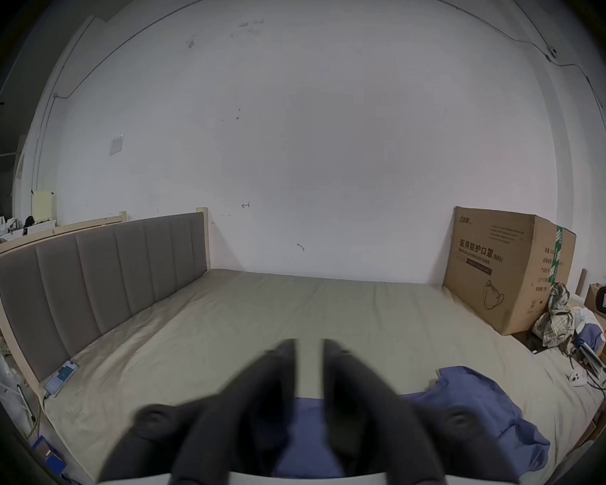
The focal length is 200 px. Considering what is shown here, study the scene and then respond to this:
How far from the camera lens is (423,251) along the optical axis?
1.058 m

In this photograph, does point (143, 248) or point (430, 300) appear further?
point (430, 300)

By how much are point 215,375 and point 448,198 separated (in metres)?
1.372

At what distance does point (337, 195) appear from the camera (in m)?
1.066

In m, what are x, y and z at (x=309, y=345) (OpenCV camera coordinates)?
(0.017, 0.307, 0.547)

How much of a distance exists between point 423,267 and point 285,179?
3.170 feet

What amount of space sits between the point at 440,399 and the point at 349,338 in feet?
1.120

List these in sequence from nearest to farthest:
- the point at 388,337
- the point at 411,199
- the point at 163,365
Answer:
the point at 163,365, the point at 388,337, the point at 411,199

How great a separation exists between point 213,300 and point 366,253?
2.727 ft

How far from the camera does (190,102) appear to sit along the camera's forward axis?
1.037 meters

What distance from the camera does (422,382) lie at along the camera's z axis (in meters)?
0.368

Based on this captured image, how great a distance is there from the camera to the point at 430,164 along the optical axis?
37.74 inches

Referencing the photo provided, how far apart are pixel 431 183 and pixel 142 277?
4.967 ft

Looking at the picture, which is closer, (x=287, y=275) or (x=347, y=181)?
(x=347, y=181)

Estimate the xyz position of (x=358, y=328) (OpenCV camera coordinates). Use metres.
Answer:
(0.193, 0.298, 0.641)

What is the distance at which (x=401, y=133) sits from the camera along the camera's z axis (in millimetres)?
949

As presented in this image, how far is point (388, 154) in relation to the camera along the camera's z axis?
0.986m

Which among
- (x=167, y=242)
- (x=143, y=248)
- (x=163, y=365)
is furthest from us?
(x=167, y=242)

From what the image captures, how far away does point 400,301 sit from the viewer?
0.844 meters

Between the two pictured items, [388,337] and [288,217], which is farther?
[288,217]

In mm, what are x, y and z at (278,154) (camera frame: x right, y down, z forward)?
(-136, -493, 1062)

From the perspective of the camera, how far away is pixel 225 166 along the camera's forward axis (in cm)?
110.5

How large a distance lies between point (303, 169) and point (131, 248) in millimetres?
909
